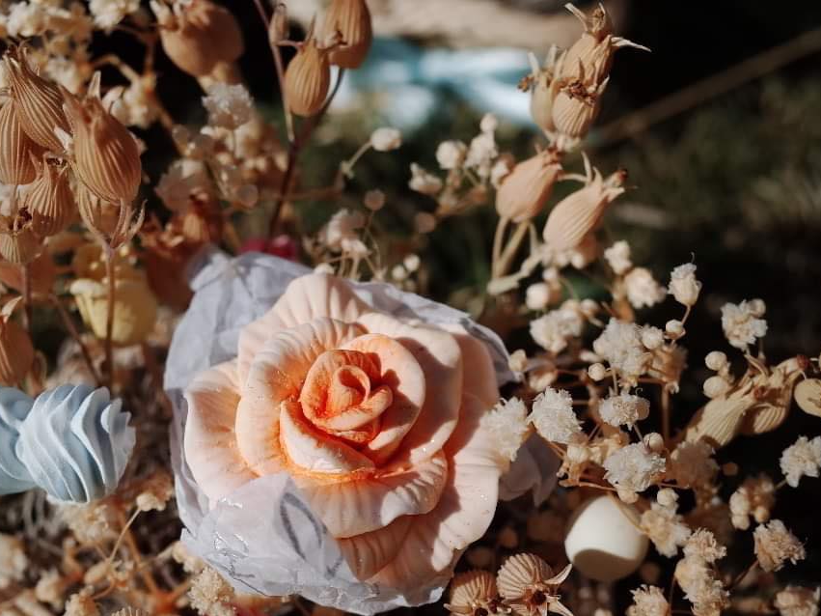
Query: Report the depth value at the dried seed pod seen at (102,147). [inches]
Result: Approx. 11.2 in
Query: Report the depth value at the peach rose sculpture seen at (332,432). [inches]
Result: Approx. 11.8 in
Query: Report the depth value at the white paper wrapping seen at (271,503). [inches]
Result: Approx. 11.6 in
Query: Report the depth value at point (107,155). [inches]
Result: Approx. 11.2 in
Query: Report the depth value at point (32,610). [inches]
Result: Approx. 14.0 in
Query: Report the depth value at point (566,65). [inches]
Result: Approx. 12.3 in
